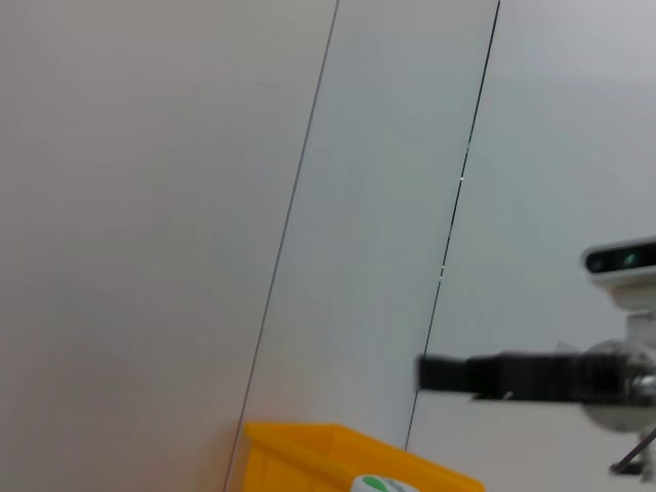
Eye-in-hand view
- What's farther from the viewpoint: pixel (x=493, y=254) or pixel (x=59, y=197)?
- pixel (x=493, y=254)
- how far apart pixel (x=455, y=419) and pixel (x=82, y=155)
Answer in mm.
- Around 692 mm.
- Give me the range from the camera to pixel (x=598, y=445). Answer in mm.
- Depth: 838 mm.
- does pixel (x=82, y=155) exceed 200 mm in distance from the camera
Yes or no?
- yes
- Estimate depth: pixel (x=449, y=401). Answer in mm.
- The depth is 946 mm.
